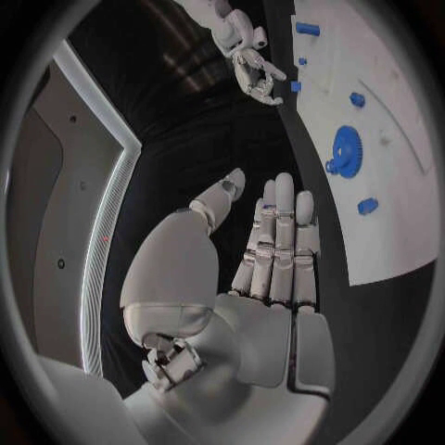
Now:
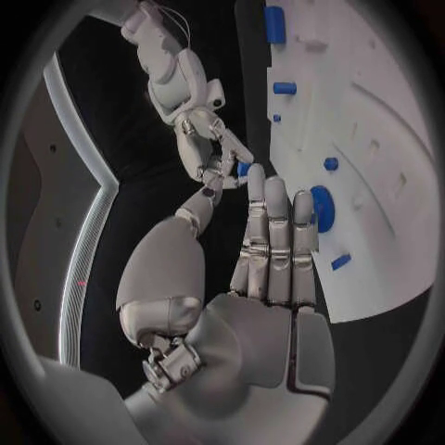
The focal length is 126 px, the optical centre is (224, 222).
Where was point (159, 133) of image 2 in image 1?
[181, 92]
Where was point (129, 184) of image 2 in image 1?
[151, 145]
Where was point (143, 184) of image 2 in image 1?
[166, 144]
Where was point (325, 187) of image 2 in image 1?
[352, 126]
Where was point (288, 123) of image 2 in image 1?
[314, 66]
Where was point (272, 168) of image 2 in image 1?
[298, 117]
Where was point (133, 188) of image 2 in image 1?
[156, 148]
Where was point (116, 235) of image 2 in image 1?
[140, 193]
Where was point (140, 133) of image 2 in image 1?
[161, 94]
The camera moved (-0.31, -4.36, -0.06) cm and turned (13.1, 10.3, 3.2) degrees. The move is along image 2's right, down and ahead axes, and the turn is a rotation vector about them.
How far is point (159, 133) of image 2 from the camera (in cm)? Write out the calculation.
Match in image 1: (181, 92)
Lens distortion: too large to triangulate
Depth by eye: about 108.6 cm
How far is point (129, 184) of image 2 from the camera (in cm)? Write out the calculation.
Match in image 1: (151, 145)
Lens distortion: too large to triangulate
Depth by eye: about 131.9 cm
